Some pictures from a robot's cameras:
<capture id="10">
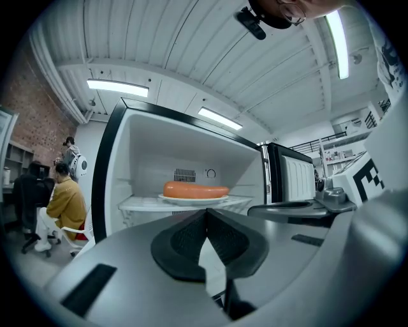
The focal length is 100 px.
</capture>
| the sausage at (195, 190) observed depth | 208 mm |
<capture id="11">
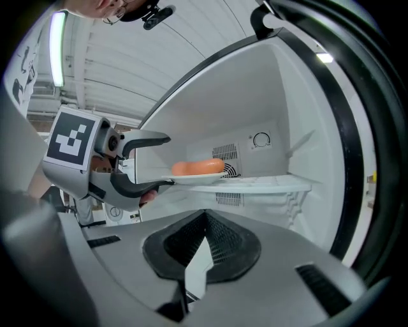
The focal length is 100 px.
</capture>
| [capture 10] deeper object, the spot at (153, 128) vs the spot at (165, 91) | The spot at (165, 91) |
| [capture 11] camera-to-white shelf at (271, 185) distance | 96 mm |
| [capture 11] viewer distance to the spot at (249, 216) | 244 mm |
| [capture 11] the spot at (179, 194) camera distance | 341 mm |
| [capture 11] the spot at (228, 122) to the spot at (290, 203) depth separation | 83 mm |
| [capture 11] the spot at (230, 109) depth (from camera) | 176 mm |
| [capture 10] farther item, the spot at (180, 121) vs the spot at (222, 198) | The spot at (222, 198) |
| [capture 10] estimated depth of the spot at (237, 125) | 2146 mm |
